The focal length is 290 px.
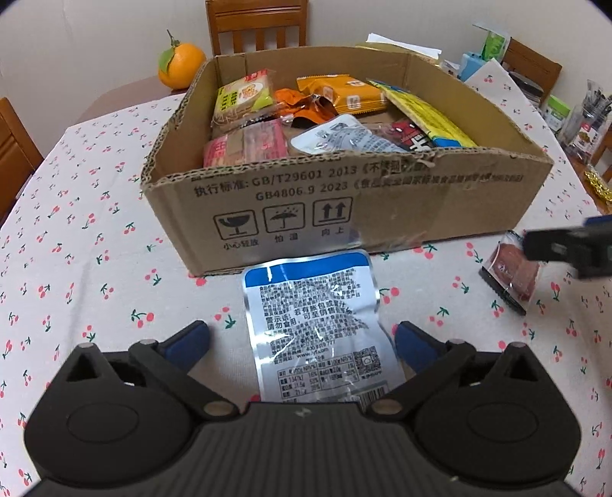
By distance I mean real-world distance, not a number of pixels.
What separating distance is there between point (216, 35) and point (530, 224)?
112.2 cm

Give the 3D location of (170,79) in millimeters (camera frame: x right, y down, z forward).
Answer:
(-201, -269, 335)

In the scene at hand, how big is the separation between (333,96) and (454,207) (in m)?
0.170

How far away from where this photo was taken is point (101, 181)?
0.230 metres

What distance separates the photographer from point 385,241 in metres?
0.168

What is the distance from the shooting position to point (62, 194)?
22.4 centimetres

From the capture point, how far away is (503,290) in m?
0.159

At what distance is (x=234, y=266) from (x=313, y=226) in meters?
0.054

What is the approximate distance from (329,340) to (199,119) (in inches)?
7.44

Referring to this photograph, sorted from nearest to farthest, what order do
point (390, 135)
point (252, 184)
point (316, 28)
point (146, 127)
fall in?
point (252, 184) → point (390, 135) → point (146, 127) → point (316, 28)

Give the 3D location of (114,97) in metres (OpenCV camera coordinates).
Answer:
(-0.360, -0.306, 0.392)

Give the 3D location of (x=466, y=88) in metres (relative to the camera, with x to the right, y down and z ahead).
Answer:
(0.157, -0.161, 0.204)

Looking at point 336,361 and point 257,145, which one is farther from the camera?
point 257,145

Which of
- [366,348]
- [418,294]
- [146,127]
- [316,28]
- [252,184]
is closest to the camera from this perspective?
[252,184]

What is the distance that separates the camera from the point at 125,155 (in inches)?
10.02

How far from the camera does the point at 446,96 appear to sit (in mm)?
239

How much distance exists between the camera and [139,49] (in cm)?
79.0

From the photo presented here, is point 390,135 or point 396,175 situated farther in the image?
point 390,135

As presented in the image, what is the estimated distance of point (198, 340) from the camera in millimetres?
128

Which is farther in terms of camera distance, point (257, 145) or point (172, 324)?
point (257, 145)

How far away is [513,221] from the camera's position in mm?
177

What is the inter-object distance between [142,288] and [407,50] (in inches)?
17.83

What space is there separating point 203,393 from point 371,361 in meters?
0.095
